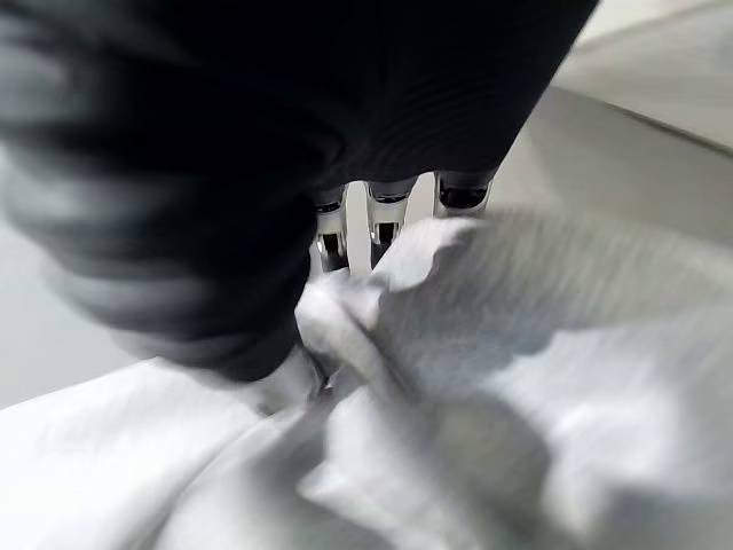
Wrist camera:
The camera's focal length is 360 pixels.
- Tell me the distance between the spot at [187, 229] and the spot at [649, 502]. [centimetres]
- 14.9 cm
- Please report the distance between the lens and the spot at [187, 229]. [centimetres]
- 5.4 cm
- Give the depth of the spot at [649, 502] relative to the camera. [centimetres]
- 11.0 cm
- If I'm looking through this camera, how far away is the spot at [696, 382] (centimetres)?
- 13.1 cm
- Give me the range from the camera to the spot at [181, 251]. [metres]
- 0.057 m
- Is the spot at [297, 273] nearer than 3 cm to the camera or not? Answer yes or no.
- no
